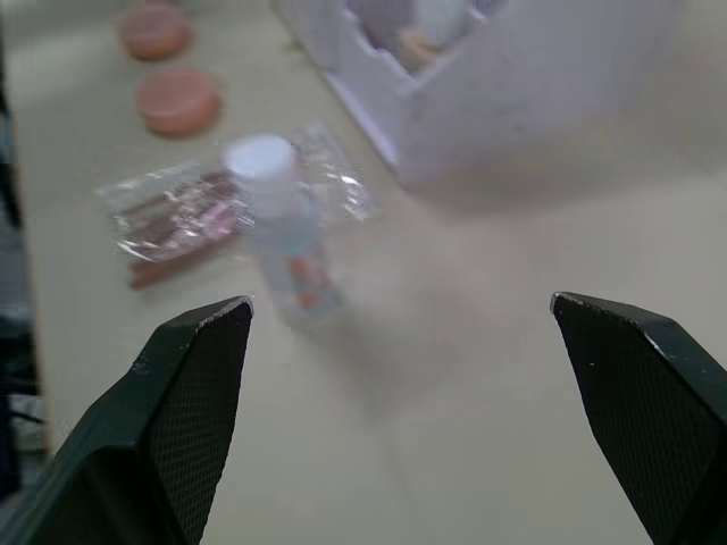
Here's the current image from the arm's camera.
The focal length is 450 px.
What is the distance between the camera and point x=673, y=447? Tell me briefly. It's 6.4 centimeters away.
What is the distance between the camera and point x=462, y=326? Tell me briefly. It's 21.9 centimeters away.
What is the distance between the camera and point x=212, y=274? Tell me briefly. It's 24.3 centimeters away.
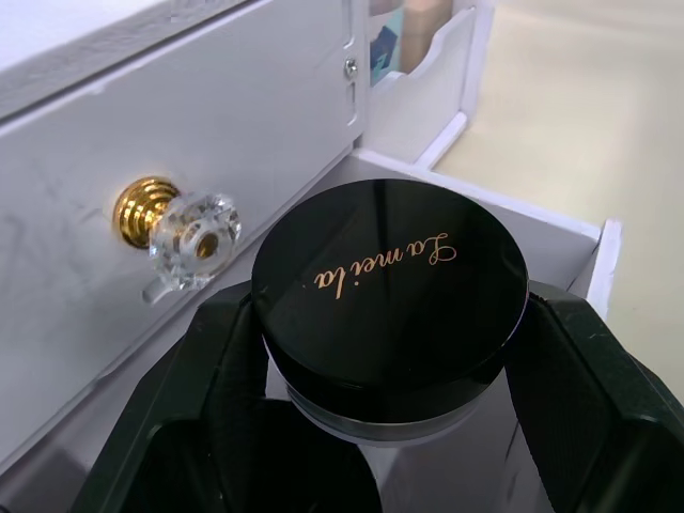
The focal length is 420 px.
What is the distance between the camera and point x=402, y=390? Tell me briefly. It's 6.5 centimeters away.
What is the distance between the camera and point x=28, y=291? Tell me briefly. It's 6.6 centimeters away.
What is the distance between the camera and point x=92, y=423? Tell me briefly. It's 8.8 centimeters away.
